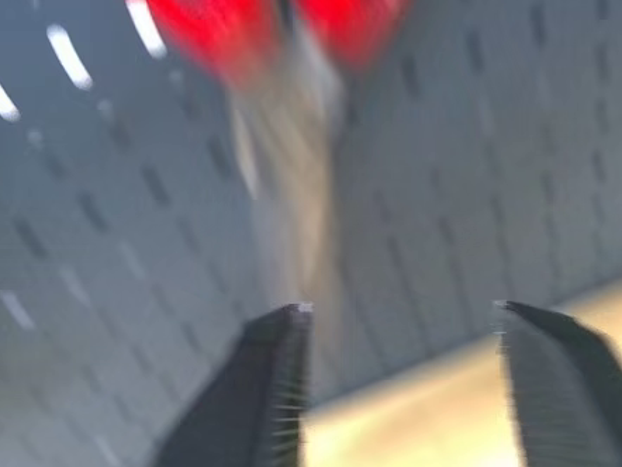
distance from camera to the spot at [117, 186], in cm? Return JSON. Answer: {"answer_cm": 18.2}
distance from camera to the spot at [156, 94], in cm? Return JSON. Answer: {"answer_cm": 16.7}
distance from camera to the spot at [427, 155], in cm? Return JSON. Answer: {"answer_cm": 19.9}
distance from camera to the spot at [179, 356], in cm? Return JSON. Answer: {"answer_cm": 21.7}
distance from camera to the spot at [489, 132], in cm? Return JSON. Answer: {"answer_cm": 20.1}
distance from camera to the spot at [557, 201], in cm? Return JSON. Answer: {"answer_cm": 22.3}
